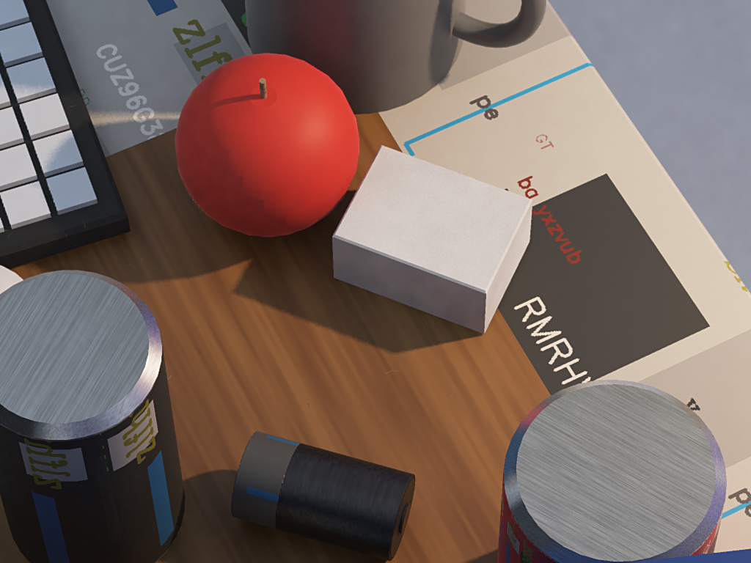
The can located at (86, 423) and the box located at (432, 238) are 19 cm apart.
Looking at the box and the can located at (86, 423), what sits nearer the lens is the can.
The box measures 7 cm across.
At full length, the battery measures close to 6 cm.
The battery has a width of 3 cm.
